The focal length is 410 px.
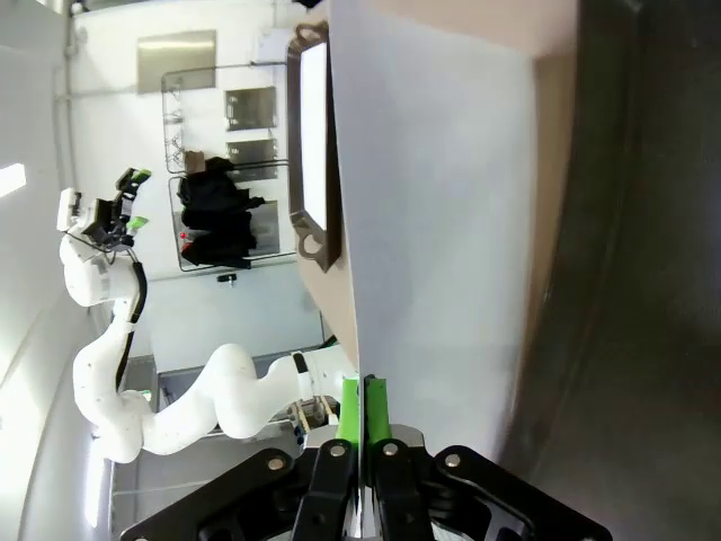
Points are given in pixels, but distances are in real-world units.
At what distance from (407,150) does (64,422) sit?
3399 millimetres

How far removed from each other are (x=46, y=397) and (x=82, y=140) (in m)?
2.44

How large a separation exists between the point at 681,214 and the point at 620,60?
0.247ft

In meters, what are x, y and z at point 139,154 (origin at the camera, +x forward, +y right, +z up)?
(3.408, -2.144, 1.199)

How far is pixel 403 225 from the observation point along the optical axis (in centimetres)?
15.1

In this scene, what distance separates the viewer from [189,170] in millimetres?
3578

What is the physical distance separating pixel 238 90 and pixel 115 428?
11.539 feet

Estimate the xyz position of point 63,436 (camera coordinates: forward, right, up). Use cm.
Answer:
(231.2, -223.1, -117.6)

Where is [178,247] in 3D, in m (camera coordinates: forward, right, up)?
(3.853, -1.857, 0.325)

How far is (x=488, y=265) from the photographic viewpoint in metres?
0.18

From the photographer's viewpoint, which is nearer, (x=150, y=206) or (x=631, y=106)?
(x=631, y=106)

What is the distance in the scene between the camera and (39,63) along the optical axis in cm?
233.2

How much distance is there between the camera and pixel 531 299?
20.2 cm

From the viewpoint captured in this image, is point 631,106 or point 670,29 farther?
point 631,106

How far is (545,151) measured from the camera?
0.574ft

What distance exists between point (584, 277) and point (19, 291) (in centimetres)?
316.5

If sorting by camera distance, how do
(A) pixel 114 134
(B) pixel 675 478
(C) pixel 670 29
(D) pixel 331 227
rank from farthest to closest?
1. (A) pixel 114 134
2. (D) pixel 331 227
3. (B) pixel 675 478
4. (C) pixel 670 29

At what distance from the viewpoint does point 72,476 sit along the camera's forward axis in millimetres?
2241

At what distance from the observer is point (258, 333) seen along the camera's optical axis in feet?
14.86

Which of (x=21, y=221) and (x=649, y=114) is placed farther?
(x=21, y=221)

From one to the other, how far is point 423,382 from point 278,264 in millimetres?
4256

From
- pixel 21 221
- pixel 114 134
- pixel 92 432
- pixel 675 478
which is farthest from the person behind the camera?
pixel 114 134

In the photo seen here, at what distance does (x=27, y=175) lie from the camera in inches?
91.76
